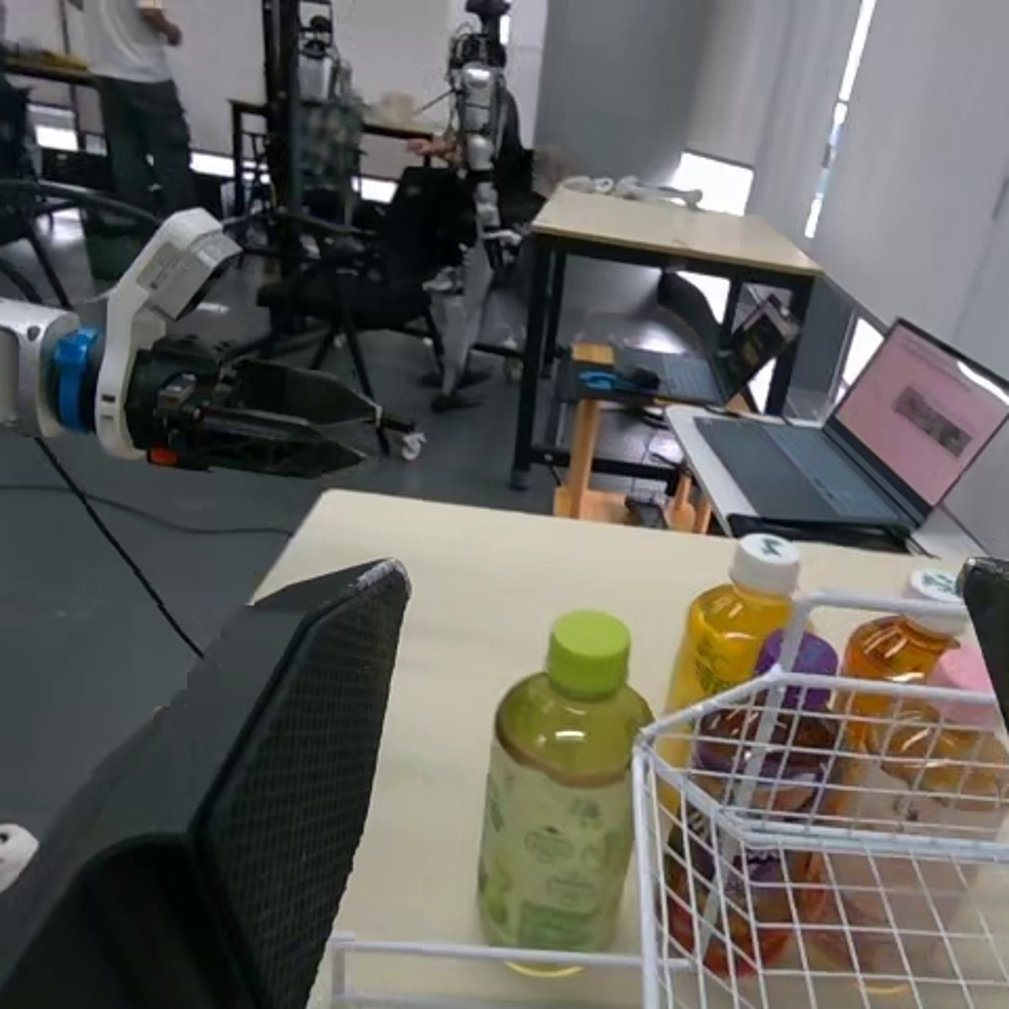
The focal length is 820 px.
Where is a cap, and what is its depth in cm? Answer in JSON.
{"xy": [589, 642], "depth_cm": 30.7}
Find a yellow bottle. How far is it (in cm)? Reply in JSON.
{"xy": [730, 621], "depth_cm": 38.6}
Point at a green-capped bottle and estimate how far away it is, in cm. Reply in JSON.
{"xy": [556, 846], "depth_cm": 31.4}
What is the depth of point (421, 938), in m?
0.355
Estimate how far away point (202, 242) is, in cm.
37.3
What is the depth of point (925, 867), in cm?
32.5
